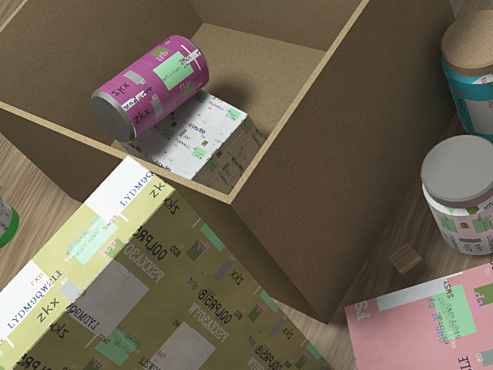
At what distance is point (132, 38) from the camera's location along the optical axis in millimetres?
979

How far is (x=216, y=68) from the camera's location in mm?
1002

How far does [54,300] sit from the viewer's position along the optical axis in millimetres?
487

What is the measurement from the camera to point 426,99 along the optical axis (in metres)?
0.760

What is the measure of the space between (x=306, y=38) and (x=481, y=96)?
280 millimetres

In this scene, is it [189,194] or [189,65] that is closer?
[189,194]

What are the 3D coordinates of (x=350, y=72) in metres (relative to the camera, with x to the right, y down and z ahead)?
(0.086, -0.092, 0.649)

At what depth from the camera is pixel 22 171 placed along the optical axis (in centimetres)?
105.3

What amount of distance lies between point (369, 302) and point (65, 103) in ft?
1.444

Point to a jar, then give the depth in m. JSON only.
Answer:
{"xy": [461, 192], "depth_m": 0.651}

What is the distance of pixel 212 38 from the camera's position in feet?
3.407

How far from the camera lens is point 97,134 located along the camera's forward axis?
0.983 metres

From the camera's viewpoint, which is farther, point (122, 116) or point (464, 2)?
point (464, 2)

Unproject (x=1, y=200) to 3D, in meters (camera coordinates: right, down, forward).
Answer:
(-0.304, 0.020, 0.984)

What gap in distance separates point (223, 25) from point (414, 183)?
1.236ft

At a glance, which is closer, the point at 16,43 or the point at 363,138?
the point at 363,138

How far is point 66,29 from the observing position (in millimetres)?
903

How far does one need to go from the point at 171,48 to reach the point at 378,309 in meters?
0.354

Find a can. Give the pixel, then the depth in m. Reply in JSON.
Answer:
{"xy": [150, 89], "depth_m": 0.821}
